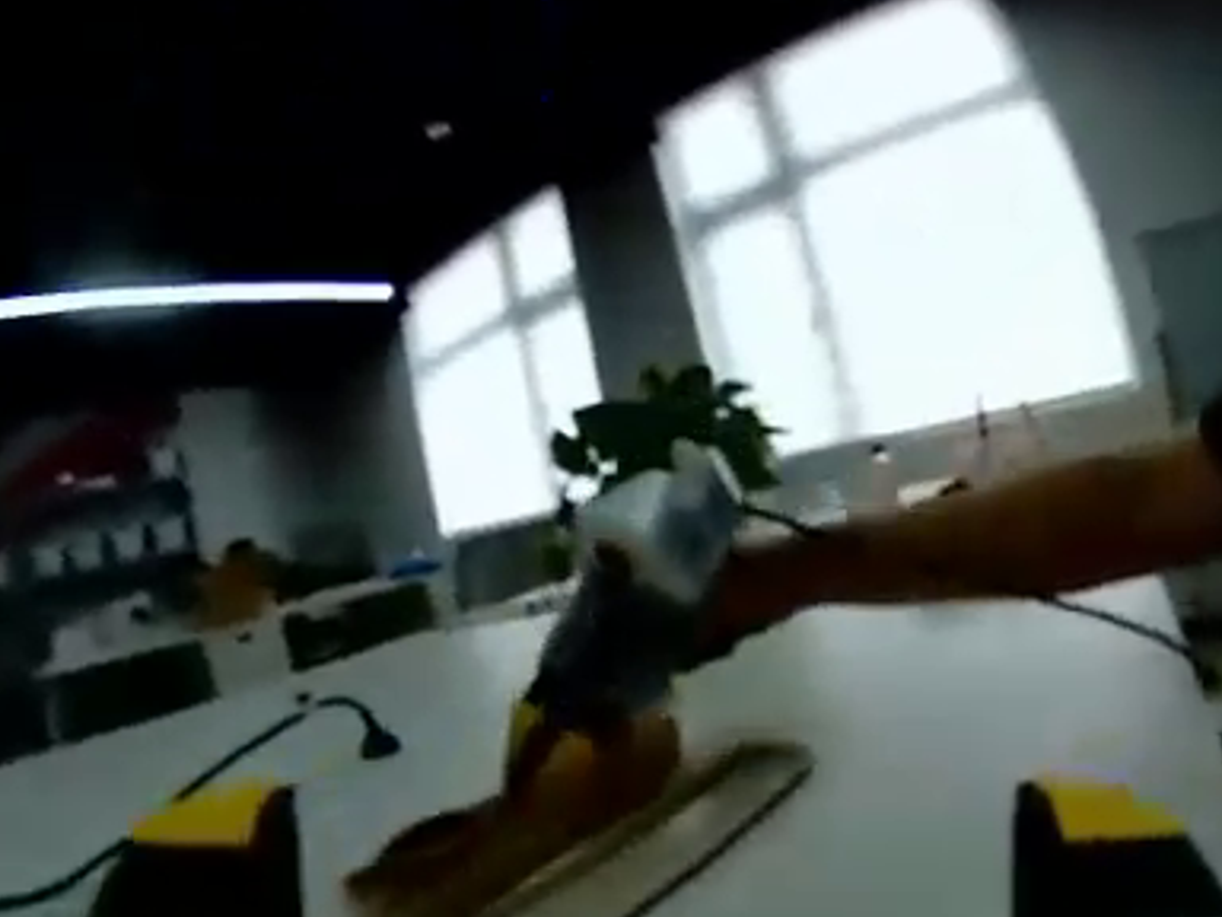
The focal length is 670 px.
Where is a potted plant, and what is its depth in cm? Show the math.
Pixel: (660, 421)
Opposite edges: (574, 424), (778, 429)
Span in pixels = √((778 - 574)² + (429 - 424)²) = 204 px
Actual span ≈ 33.0 cm
Distance from the camera = focal length × actual span / span in pixels = 670 × 33.0 / 204 = 108.4 cm
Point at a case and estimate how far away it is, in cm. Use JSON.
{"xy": [638, 858], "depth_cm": 29.1}
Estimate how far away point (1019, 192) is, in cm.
196.3
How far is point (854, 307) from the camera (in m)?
2.45
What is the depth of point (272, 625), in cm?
251.0
